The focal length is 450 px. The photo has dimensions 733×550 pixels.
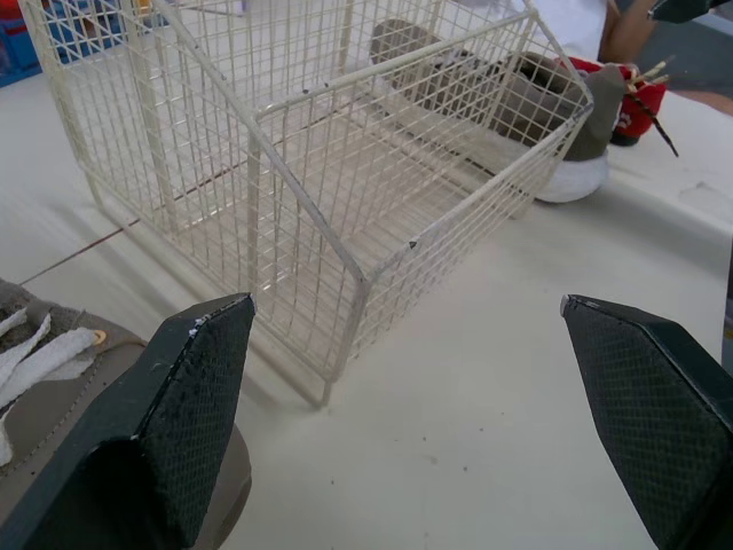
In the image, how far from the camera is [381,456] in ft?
0.754

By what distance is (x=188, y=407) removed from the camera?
0.067m

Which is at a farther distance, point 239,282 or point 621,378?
point 239,282

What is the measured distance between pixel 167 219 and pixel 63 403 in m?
0.160

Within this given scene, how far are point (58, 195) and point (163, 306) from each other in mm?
129

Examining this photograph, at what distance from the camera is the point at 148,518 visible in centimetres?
5.9

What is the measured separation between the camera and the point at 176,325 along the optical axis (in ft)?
0.244

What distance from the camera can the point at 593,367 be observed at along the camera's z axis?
0.089 m

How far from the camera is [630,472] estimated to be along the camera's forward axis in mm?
76

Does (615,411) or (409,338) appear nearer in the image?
(615,411)

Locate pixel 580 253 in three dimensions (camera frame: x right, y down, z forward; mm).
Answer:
(174, -17, 367)

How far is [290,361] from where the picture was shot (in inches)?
10.20

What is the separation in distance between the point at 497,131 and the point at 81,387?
342 millimetres

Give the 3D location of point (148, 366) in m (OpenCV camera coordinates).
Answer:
(-0.032, 0.013, 0.065)

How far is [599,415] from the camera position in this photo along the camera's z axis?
0.284 feet

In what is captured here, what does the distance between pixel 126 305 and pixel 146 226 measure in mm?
67
